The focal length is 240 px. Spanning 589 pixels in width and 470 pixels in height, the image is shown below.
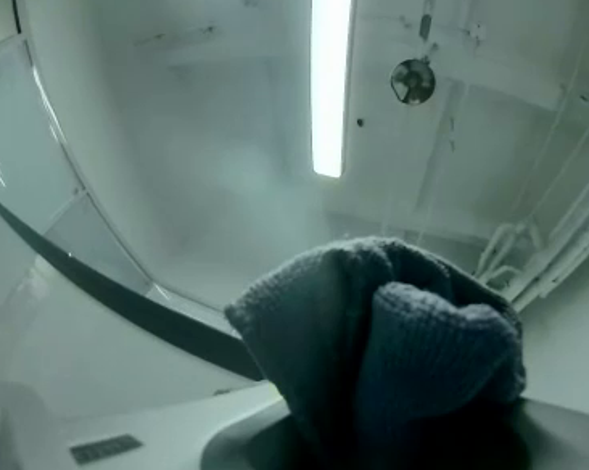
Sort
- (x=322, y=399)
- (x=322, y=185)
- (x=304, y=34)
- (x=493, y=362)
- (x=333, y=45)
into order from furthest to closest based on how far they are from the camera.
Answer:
(x=322, y=185) > (x=304, y=34) > (x=333, y=45) > (x=322, y=399) > (x=493, y=362)

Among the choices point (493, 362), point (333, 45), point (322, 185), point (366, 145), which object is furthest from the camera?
point (322, 185)

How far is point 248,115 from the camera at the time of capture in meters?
2.353

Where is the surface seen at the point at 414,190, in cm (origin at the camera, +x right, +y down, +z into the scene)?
(111.5, -44.1, 209.3)

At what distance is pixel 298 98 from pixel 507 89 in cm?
165.2

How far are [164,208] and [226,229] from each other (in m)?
0.725

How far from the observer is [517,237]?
1242 mm

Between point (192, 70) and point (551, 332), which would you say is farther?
point (192, 70)

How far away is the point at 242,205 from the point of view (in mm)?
3205

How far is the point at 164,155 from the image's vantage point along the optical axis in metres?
2.538

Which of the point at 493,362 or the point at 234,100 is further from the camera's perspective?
the point at 234,100

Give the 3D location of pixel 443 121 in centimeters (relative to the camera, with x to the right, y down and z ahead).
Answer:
(110.0, -92.0, 155.9)

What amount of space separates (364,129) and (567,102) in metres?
1.601

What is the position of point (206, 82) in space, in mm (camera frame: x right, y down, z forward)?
(-937, -1495, 2292)

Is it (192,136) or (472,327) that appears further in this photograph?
(192,136)

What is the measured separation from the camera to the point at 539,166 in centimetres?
122.2

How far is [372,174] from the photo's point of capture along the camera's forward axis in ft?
7.333

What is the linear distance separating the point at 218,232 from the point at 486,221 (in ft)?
9.842

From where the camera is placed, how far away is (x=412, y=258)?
7.5 centimetres

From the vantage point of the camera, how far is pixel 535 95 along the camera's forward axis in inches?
39.46

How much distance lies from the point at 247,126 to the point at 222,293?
1.696m

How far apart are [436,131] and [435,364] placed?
6.906 ft

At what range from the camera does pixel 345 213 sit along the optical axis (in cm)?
273.1
